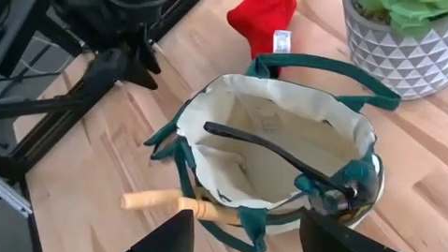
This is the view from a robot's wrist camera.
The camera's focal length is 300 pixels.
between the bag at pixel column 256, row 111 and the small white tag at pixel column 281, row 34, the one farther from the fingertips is the small white tag.
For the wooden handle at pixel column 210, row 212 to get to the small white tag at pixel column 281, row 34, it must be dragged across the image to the right.
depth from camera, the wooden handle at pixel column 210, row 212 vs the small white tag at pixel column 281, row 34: closer
